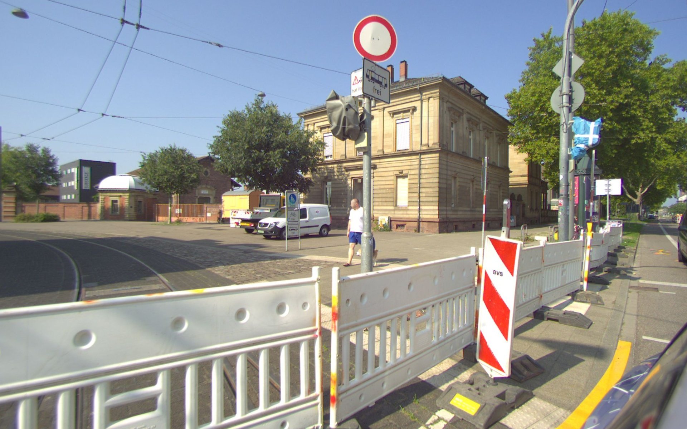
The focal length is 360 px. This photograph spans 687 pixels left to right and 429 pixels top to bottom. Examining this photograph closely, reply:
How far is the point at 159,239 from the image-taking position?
17.0 metres

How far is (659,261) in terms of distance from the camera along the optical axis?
1215 cm

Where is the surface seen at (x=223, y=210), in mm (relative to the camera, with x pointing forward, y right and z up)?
(32610, -10561, 29)

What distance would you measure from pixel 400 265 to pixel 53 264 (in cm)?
869

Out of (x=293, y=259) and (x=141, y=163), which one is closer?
(x=293, y=259)

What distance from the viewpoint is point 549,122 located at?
2773 centimetres

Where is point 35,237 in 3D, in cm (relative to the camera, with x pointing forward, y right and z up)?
(1628, -1389, -121)

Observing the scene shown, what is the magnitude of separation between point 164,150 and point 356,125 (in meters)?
30.5

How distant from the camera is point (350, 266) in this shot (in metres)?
8.74

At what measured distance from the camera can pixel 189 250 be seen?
41.0 ft

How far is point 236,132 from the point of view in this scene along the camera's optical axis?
23.1m

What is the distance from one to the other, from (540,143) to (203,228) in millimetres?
26790

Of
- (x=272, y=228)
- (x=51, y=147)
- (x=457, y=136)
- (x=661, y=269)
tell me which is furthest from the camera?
(x=51, y=147)

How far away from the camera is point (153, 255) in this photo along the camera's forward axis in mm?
10926

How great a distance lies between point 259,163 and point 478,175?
16964 mm

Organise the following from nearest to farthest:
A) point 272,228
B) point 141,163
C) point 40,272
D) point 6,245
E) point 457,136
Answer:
point 40,272 → point 6,245 → point 272,228 → point 457,136 → point 141,163

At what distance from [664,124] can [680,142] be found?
1.85 m

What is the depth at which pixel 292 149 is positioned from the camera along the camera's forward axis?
27935 mm

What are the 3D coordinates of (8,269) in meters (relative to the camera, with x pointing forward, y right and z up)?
(8.06, -7.49, -1.30)

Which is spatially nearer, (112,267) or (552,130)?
(112,267)

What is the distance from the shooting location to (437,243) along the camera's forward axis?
1545 cm

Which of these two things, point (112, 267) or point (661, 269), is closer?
point (112, 267)

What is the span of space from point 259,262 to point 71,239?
455 inches
